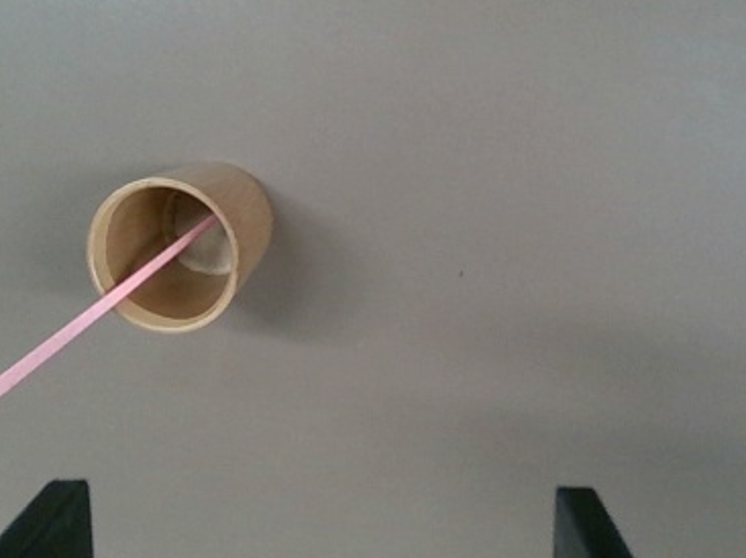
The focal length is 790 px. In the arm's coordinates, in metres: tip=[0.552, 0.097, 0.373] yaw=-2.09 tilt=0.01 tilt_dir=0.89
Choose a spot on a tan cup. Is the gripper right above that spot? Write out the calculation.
Tan cup: at (147, 212)
Spot straight below the gripper: (364, 241)
Offset right in the image ~ -0.129 m
Offset up in the image ~ 0.029 m
Image right, in the arm's axes = (cos(yaw), sin(yaw)) = (cos(-2.09), sin(-2.09)) = (-0.496, -0.868)
Image up, in the arm's axes = (-sin(yaw), cos(yaw)) = (0.868, -0.496)
Move = offset right * image right + offset up * image up = -0.129 * (-0.496, -0.868) + 0.029 * (0.868, -0.496) = (0.089, 0.098) m
New position = tip + move = (0.552, 0.097) + (0.089, 0.098) = (0.641, 0.195) m
Distance to move = sqrt(0.089**2 + 0.098**2) = 0.132 m
Lined up (within 0.02 m)? 0.132 >= 0.02, so no
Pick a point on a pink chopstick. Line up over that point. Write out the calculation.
Pink chopstick: at (80, 324)
Spot straight below the gripper: (364, 241)
Offset right in the image ~ -0.140 m
Offset up in the image ~ -0.019 m
Image right, in the arm's axes = (cos(yaw), sin(yaw)) = (cos(-2.09), sin(-2.09)) = (-0.496, -0.868)
Image up, in the arm's axes = (-sin(yaw), cos(yaw)) = (0.868, -0.496)
Move = offset right * image right + offset up * image up = -0.140 * (-0.496, -0.868) + (-0.019) * (0.868, -0.496) = (0.053, 0.131) m
New position = tip + move = (0.552, 0.097) + (0.053, 0.131) = (0.605, 0.228) m
Distance to move = sqrt(0.053**2 + 0.131**2) = 0.141 m
Lined up before moving (within 0.02 m)? 0.141 >= 0.02, so no
